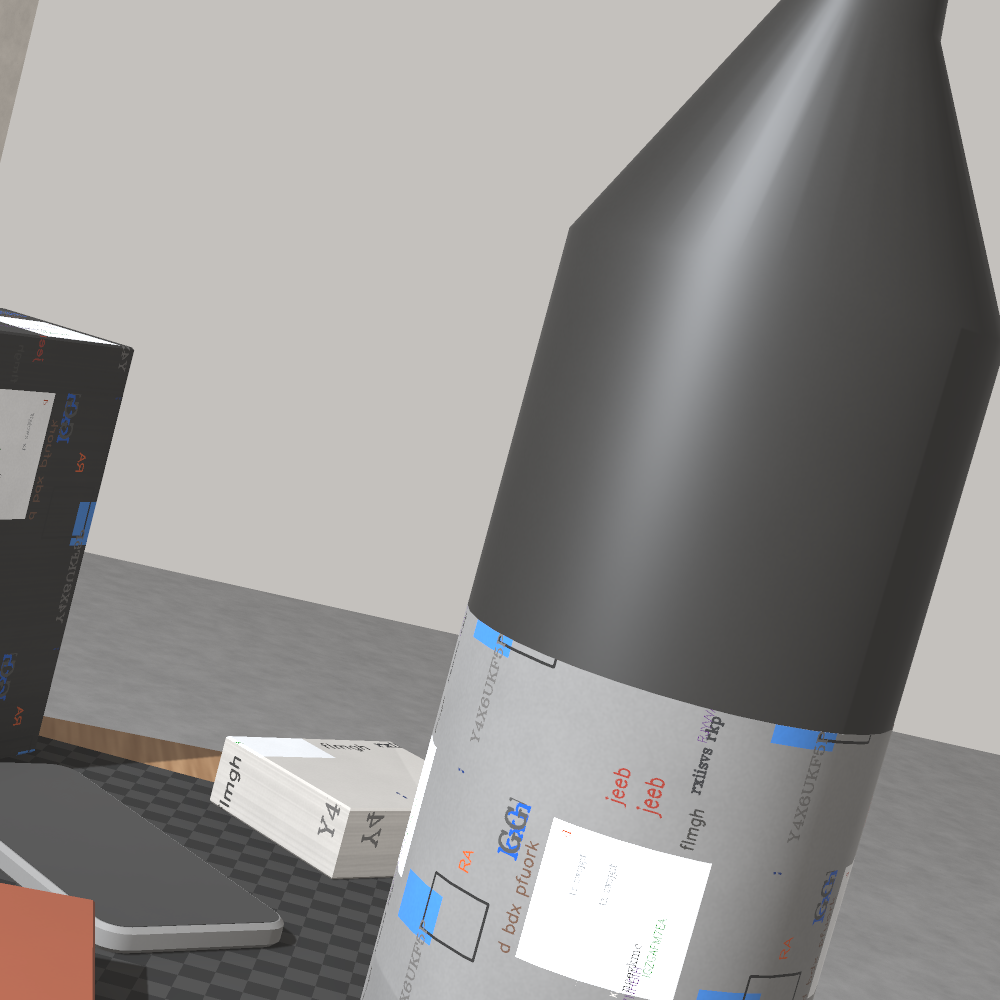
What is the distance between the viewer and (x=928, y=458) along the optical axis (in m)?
0.363

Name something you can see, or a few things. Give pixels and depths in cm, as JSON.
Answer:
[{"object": "box", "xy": [323, 799], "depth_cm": 71.4}]

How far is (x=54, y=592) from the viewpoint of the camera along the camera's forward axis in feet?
2.437

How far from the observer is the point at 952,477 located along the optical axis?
37.2cm

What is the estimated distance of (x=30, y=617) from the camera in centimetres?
73.3

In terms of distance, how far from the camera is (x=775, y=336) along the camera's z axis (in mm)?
350

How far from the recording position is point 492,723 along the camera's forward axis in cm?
37.4

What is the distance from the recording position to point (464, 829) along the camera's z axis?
14.80 inches

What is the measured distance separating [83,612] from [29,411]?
3.699 metres

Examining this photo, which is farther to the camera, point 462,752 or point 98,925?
point 98,925

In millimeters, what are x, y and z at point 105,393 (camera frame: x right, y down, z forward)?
(-146, -39, 736)

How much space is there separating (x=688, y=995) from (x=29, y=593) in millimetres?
421

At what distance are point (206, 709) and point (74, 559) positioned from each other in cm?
306.6

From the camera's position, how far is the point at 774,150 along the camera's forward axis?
360mm

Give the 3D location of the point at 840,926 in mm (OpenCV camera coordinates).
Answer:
(590, 739, 3455)

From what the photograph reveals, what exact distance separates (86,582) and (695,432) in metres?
4.397

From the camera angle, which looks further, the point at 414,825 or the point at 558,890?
the point at 414,825

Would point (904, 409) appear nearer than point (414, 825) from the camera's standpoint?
Yes
